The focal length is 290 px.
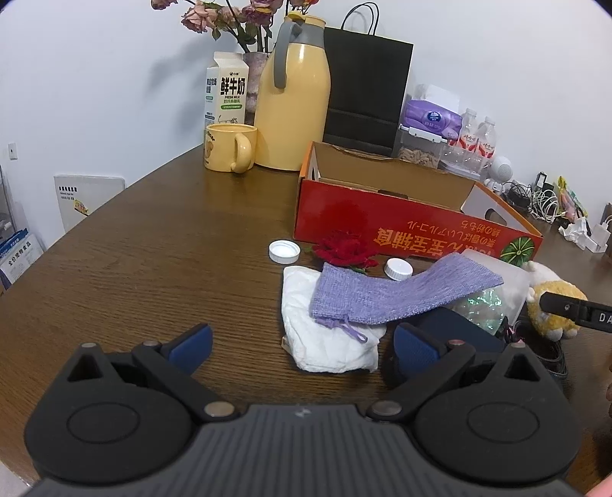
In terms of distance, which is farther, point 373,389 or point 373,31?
point 373,31

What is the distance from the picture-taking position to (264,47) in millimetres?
516

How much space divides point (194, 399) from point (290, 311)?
134 mm

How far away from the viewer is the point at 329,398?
0.535 feet

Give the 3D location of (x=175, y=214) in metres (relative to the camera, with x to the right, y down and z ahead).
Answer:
(-0.162, -0.051, 0.332)

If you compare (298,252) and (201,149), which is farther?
(201,149)

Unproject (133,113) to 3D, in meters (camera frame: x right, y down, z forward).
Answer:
(-0.541, -0.450, 0.706)

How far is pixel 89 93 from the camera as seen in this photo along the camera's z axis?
65.5 centimetres

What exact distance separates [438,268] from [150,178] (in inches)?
17.68

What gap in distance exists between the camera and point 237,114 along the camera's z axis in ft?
1.846

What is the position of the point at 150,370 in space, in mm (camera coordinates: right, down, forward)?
(-47, 35, 73)

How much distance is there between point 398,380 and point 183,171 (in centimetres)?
47.3

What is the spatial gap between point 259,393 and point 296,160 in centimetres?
44.3

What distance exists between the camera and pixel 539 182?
67.3 cm

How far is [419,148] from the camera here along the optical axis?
1.953ft

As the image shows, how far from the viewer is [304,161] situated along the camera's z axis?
0.329m

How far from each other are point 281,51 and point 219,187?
25.0cm

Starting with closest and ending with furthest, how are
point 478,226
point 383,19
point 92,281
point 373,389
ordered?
point 373,389
point 92,281
point 478,226
point 383,19

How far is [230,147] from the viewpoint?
1.494 feet

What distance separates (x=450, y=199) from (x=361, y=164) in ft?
0.629

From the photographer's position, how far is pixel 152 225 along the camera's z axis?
303 mm

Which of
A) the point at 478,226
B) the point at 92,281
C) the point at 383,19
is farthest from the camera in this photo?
the point at 383,19

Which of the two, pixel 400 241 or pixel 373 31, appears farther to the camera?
pixel 373 31
